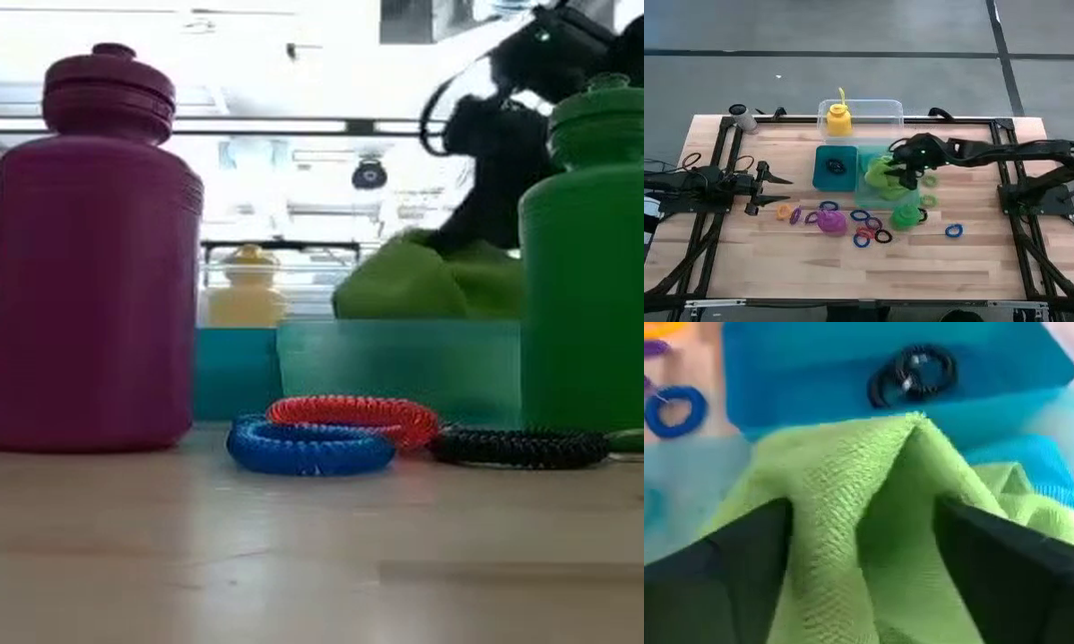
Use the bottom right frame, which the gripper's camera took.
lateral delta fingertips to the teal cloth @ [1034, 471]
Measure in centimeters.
11.1 cm to the right, roughly.

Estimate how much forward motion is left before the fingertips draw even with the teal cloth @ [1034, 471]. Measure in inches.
Still 3.4 in.

